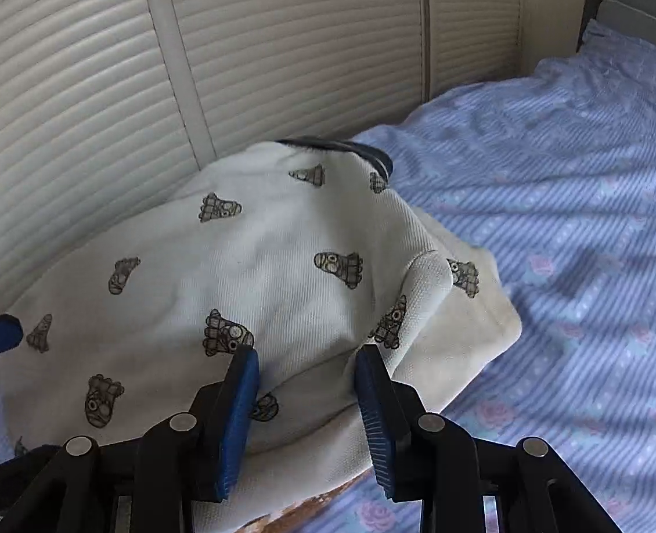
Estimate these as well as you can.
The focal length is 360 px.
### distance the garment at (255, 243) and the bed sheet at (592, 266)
0.247 meters

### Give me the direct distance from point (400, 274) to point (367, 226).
0.031 meters

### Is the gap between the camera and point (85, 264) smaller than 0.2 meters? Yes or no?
yes

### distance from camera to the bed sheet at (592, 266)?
0.221 meters

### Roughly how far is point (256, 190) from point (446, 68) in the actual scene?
1.384 meters

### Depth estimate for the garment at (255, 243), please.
0.153 meters

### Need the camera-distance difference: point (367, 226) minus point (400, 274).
0.023 meters

